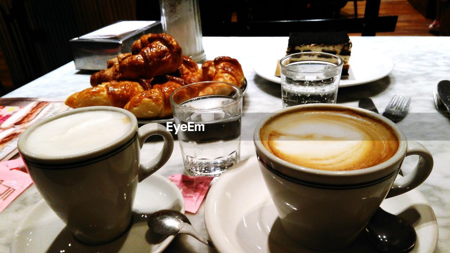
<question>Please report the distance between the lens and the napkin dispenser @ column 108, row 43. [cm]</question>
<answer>60.7cm</answer>
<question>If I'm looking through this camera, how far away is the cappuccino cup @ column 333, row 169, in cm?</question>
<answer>25.2cm</answer>
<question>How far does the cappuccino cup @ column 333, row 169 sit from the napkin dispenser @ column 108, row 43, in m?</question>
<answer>0.457m</answer>
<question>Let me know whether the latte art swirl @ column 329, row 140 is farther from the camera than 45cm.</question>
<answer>no</answer>
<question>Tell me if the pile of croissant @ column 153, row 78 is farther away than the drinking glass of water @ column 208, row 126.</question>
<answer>yes</answer>
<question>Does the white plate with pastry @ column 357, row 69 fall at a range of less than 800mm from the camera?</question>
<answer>yes</answer>
